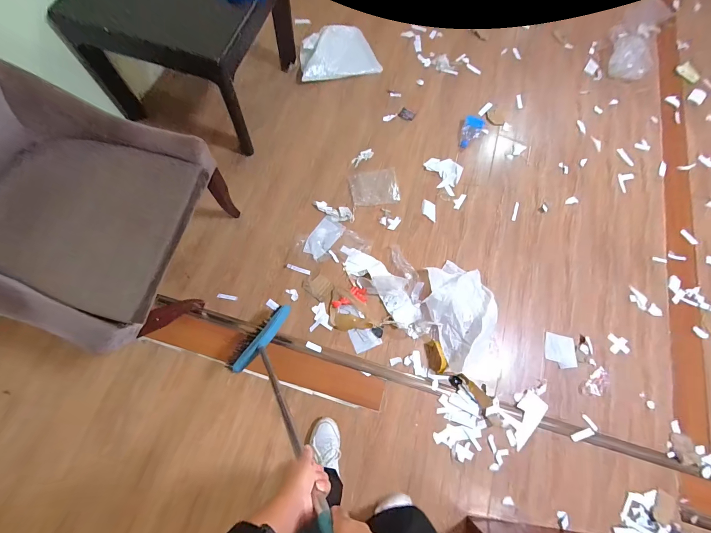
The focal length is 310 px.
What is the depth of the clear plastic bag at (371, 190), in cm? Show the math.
Endpoints: (349, 188), (399, 188)
Actual size ≈ 21.6 cm
Size in the image = 399 − 349 = 50 px
Distance = focal length × actual size ÷ size in the image = 310 × 21.6 ÷ 50 = 133.9 cm
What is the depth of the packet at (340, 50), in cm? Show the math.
Endpoints: (300, 67), (382, 67)
Actual size ≈ 40.9 cm
Size in the image = 382 − 300 = 82 px
Distance = focal length × actual size ÷ size in the image = 310 × 40.9 ÷ 82 = 154.6 cm
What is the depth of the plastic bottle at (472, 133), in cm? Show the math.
Endpoints: (472, 115), (465, 148)
Actual size ≈ 16.3 cm
Size in the image = √((472 − 465)² + (148 − 115)²) = 34 px
Distance = focal length × actual size ÷ size in the image = 310 × 16.3 ÷ 34 = 148.6 cm
